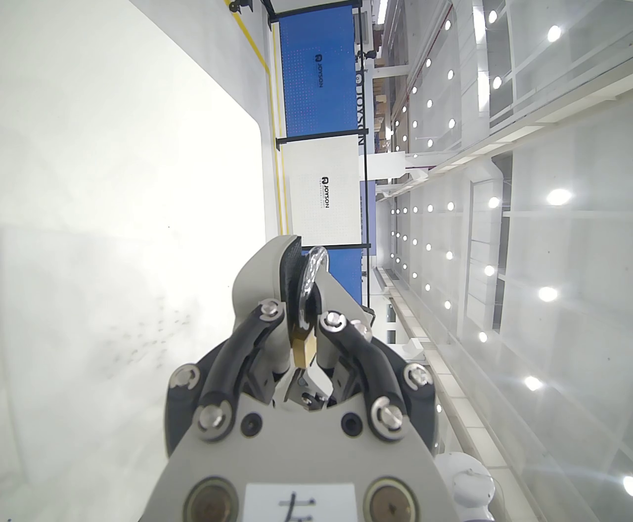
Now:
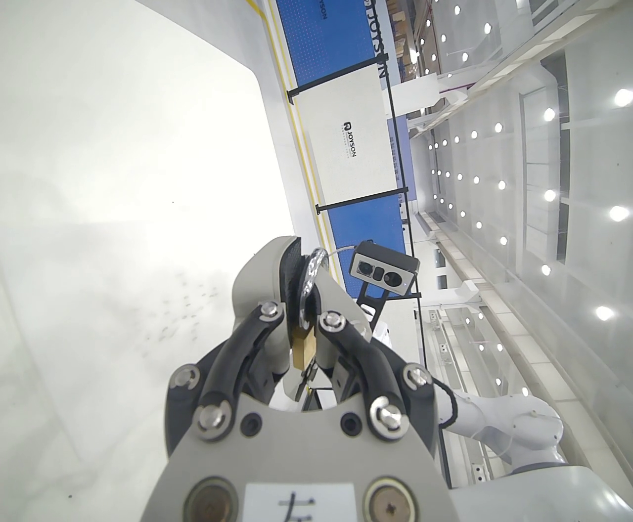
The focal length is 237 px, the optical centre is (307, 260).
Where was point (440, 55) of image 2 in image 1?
[410, 137]
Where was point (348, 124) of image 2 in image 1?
[325, 179]
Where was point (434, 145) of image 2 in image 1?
[396, 211]
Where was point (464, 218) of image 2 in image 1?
[415, 279]
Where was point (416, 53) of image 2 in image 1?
[391, 132]
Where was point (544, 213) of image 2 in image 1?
[484, 285]
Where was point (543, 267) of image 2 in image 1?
[480, 333]
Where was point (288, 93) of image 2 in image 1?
[276, 140]
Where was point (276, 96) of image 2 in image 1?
[266, 141]
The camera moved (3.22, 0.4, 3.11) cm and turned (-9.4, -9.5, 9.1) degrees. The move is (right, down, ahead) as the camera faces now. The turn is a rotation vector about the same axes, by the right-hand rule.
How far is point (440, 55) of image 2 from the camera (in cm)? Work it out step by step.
In image 1: (410, 137)
Lens distortion: too large to triangulate
Depth by eye ~ 537.5 cm
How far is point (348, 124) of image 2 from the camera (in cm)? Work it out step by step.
In image 1: (325, 179)
Lens distortion: small
Without the rotation = (325, 179) rotated by (9.4, 9.5, -9.1) degrees = (350, 125)
Disparity in x = 350 - 348 = 2 px, too small to triangulate
Depth by eye ~ 252.2 cm
